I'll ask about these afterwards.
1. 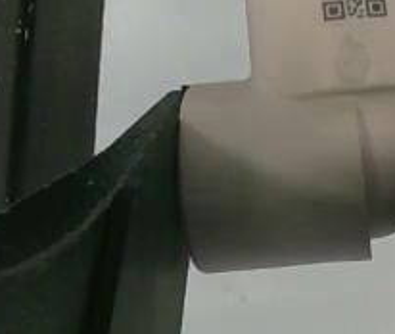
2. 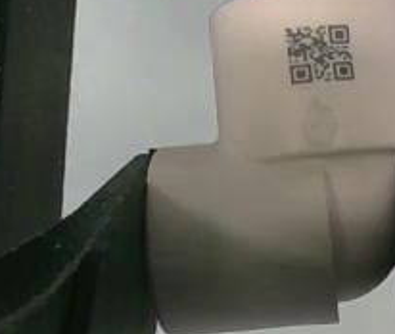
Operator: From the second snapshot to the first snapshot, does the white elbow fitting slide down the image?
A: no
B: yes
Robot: A
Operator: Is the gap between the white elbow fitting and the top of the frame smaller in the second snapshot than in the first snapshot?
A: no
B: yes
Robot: A
